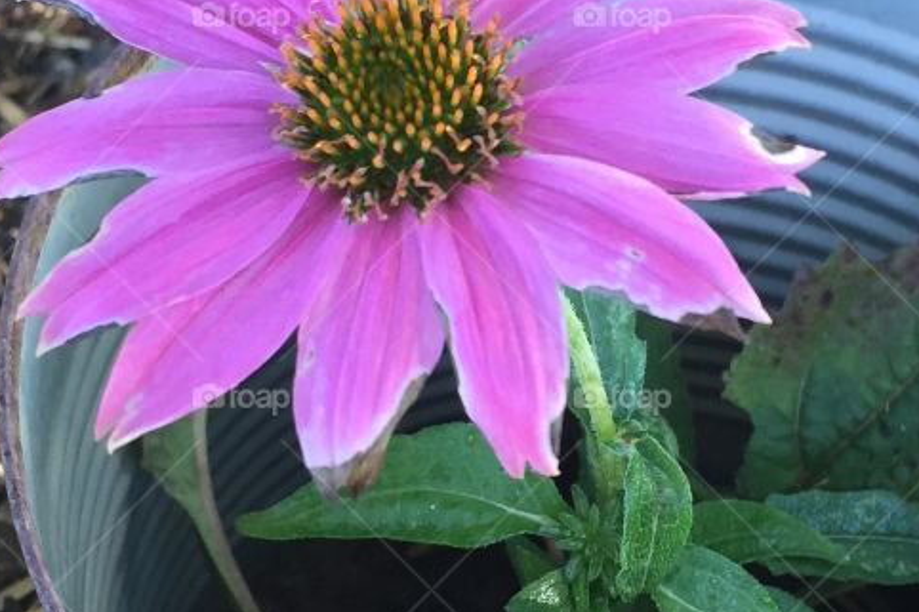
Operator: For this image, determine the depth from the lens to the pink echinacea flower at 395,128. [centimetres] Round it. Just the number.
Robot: 33
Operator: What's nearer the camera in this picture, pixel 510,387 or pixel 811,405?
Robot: pixel 510,387
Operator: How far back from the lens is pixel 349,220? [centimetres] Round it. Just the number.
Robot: 34
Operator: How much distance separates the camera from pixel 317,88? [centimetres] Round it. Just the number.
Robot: 34
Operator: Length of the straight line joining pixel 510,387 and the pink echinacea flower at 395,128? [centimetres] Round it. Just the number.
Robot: 3
